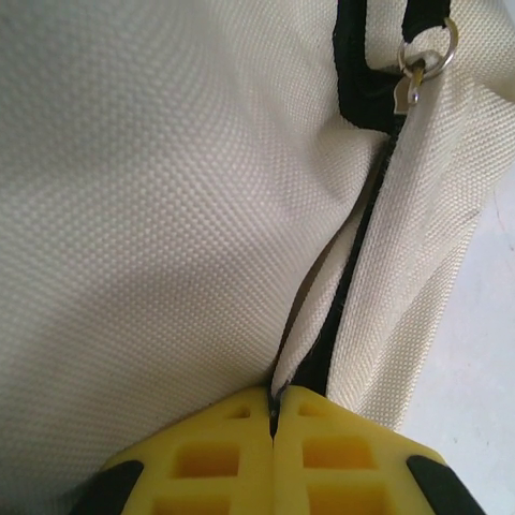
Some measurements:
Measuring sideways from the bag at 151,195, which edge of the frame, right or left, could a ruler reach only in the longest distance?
right
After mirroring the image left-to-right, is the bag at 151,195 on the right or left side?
right
